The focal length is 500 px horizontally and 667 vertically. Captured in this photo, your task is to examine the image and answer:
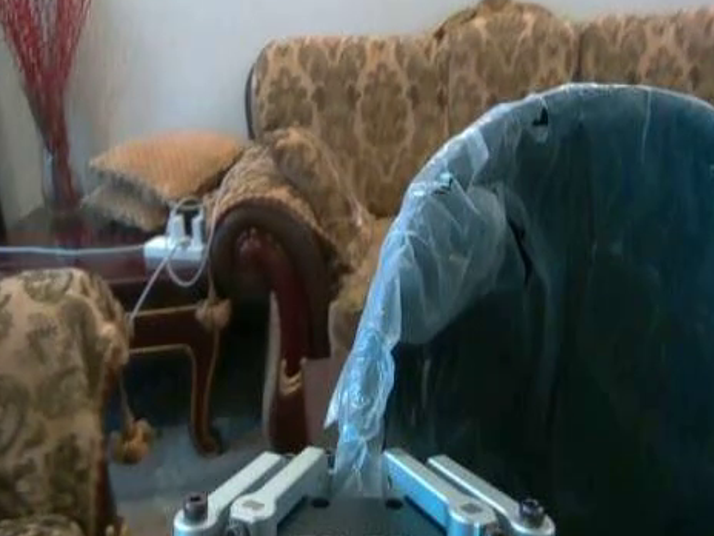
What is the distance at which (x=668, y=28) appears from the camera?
1.986 meters

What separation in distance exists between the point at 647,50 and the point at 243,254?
1.651 m

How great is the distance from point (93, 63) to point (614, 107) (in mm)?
2194

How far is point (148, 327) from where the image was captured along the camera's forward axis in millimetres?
1414

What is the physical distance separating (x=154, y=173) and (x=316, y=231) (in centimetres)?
61.6

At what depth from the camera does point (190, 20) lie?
198.6 cm

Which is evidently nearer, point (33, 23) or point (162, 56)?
point (33, 23)

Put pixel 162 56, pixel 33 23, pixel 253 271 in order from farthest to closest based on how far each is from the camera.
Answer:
pixel 162 56 → pixel 33 23 → pixel 253 271

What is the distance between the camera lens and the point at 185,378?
1502mm

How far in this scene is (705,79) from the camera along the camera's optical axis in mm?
1999

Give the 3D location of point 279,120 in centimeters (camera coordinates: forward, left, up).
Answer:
(182.0, 28.9, 40.4)

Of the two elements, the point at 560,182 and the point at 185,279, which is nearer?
the point at 560,182

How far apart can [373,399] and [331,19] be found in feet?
6.805

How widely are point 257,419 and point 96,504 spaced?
2.625 feet

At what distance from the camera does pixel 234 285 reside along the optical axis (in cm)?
135.0

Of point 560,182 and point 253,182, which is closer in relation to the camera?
point 560,182

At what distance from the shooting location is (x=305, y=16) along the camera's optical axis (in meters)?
2.051

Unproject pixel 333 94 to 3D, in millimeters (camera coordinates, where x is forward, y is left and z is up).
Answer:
(1845, 93, 479)

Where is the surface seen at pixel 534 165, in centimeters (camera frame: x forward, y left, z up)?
(22.1, -7.6, 3.3)

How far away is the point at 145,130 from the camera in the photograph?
204.8cm

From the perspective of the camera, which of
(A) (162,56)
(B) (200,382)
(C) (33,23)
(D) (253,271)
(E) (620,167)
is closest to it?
(E) (620,167)

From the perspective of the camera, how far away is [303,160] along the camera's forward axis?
1.470 meters

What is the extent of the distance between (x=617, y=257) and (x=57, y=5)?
2.165 meters
